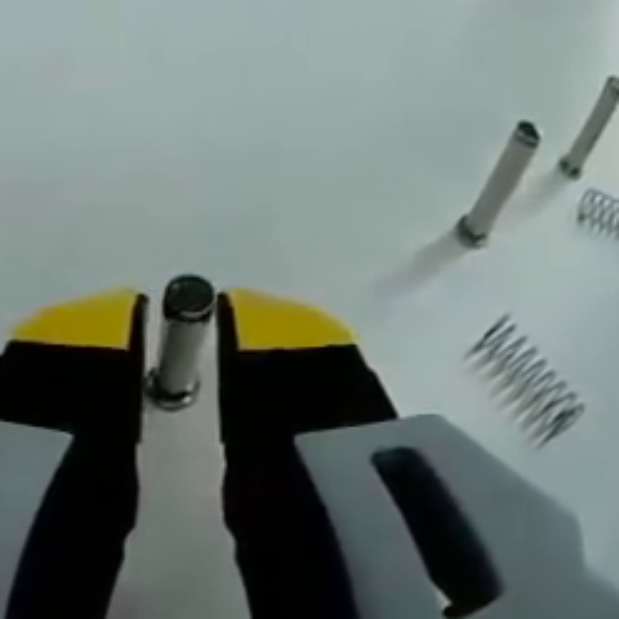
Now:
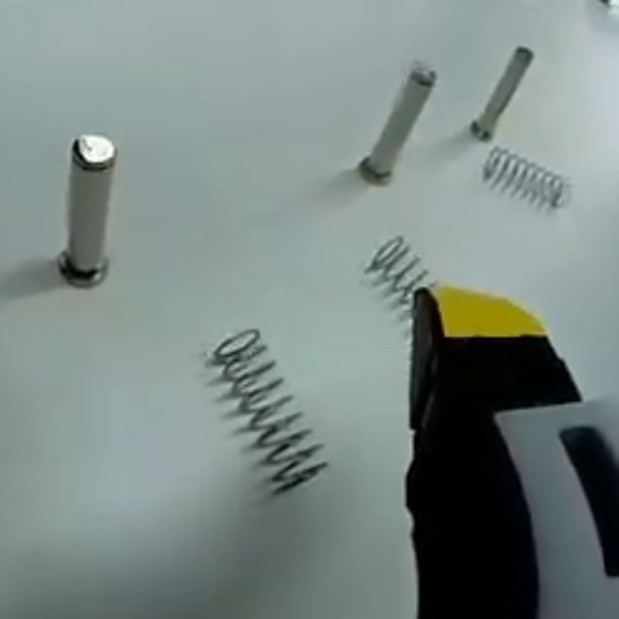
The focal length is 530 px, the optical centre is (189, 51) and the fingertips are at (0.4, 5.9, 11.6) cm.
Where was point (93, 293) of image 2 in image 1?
[184, 412]
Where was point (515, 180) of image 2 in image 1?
[610, 223]
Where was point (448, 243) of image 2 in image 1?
[547, 309]
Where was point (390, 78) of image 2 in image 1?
[470, 113]
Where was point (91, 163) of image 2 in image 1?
[180, 310]
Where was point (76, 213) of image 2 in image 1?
[168, 349]
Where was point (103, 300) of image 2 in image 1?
[197, 420]
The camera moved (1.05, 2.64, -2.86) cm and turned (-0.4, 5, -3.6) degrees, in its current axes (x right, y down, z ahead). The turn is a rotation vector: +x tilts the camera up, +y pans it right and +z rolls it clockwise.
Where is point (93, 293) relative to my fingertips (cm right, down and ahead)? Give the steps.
Match in image 1: (184, 412)
Lens distortion: too large to triangulate
Estimated depth: about 15.9 cm
Right of the camera: about -3.2 cm
Down from the camera: about 7.9 cm
Offset = (right, down, depth) - fingertips = (-3.2, 7.9, 15.9) - (0.4, 5.9, 11.6) = (-3.6, 2.0, 4.3) cm
Between the fingers? no
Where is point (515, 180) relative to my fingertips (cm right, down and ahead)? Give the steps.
Match in image 1: (610, 223)
Lens distortion: too large to triangulate
Estimated depth: about 24.3 cm
Right of the camera: about 17.7 cm
Down from the camera: about 7.0 cm
Offset = (right, down, depth) - fingertips = (17.7, 7.0, 24.3) - (0.4, 5.9, 11.6) = (17.3, 1.1, 12.7) cm
Between the fingers? no
